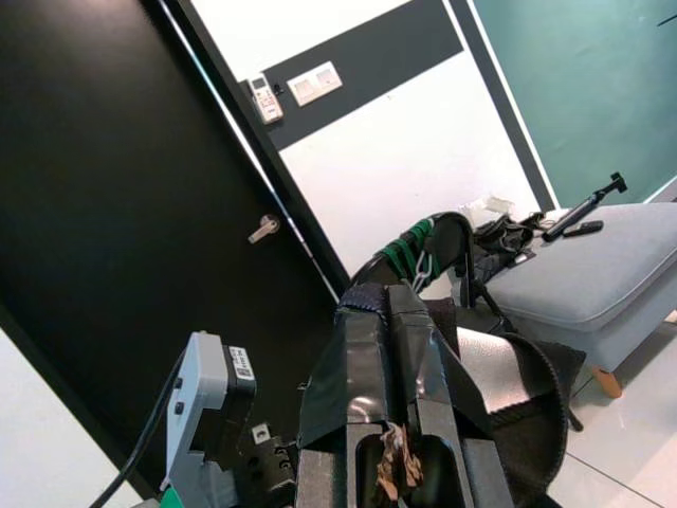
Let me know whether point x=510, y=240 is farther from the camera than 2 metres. nope
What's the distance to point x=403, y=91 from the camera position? I'd say 128.3 centimetres.
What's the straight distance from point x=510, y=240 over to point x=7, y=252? About 132.6 centimetres, straight-line.
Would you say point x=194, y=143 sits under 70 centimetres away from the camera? nope
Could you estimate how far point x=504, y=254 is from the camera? Point x=504, y=254 sits about 122.1 centimetres away.
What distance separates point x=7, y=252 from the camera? Estimated at 105.5 centimetres.
